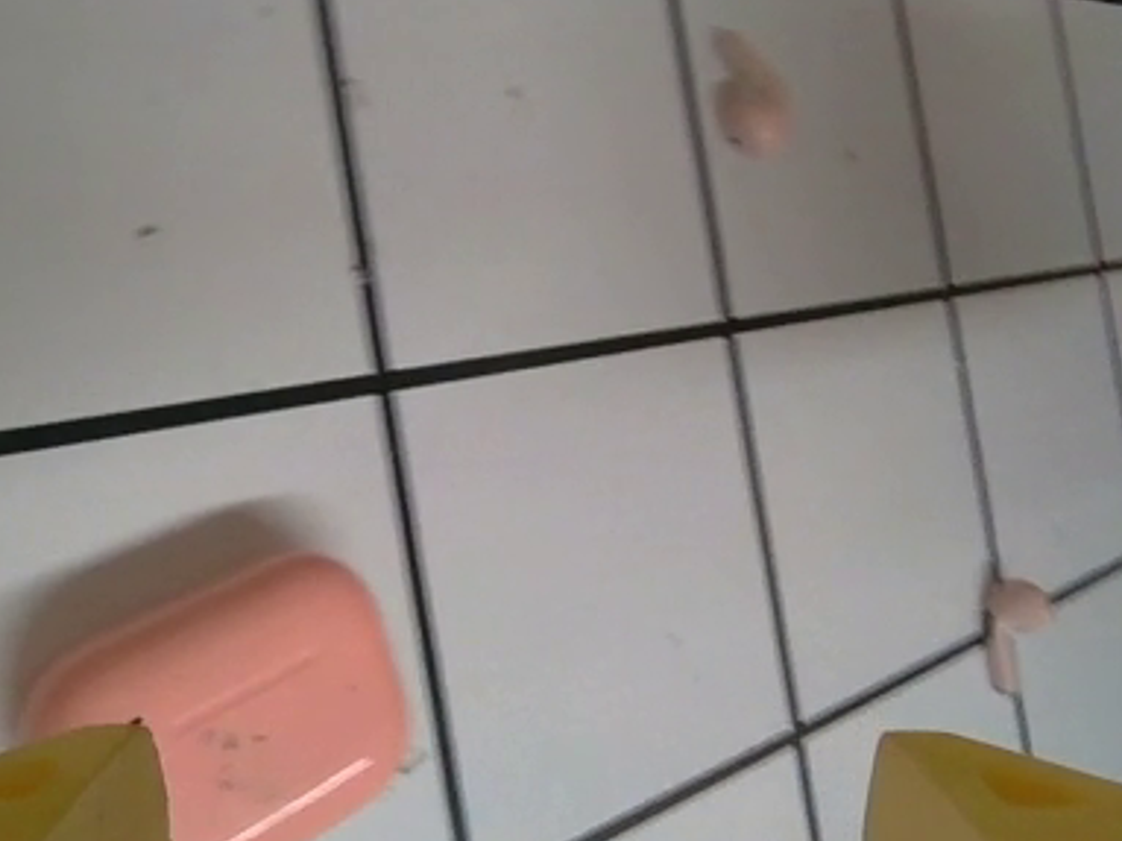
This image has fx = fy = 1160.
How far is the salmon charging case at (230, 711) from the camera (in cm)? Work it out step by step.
Physical size ≈ 4.3 cm
Opposite edges: (162, 607), (313, 838)
Size in the image = √((313 − 162)² + (838 − 607)²) = 276 px
Distance = focal length × physical size ÷ size in the image = 1160 × 4.3 ÷ 276 = 18.1 cm
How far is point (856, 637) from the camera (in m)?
0.30
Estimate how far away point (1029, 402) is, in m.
0.36
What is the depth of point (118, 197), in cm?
19.3
